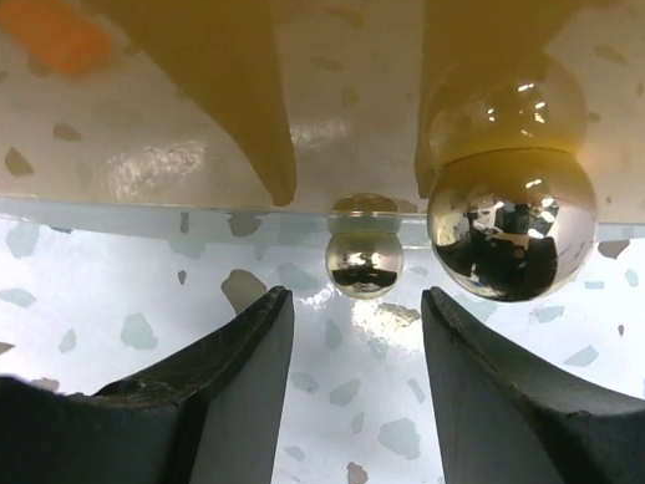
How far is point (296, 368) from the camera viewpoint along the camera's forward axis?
0.638 ft

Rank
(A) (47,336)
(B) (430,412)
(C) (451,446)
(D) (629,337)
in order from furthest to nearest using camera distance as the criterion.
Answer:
(D) (629,337) → (B) (430,412) → (A) (47,336) → (C) (451,446)

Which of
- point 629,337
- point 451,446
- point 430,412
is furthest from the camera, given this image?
point 629,337

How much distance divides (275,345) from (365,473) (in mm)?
98

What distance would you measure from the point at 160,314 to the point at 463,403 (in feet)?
0.426

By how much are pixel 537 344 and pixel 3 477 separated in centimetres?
21.4

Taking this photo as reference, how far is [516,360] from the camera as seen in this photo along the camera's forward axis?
8.8cm

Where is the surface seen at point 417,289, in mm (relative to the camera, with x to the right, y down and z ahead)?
(41, 20, 207)

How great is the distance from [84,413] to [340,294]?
16.0 centimetres

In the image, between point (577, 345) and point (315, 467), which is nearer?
point (315, 467)

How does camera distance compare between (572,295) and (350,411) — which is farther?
(572,295)

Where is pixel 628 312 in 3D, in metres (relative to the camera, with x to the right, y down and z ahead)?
(0.146, 0.034, 0.223)

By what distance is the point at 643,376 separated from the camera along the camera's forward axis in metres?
0.220

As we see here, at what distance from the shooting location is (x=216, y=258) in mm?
194

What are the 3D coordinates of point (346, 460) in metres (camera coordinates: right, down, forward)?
(0.010, 0.087, 0.194)

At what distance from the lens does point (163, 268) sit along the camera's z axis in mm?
190

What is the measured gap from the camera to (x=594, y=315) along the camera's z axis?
21.9cm

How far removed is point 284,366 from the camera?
0.460 feet

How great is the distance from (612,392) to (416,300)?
0.134 metres

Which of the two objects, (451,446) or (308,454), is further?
(308,454)

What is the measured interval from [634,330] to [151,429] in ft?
0.783

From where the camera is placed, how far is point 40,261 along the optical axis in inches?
7.23

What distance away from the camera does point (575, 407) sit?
0.060 meters
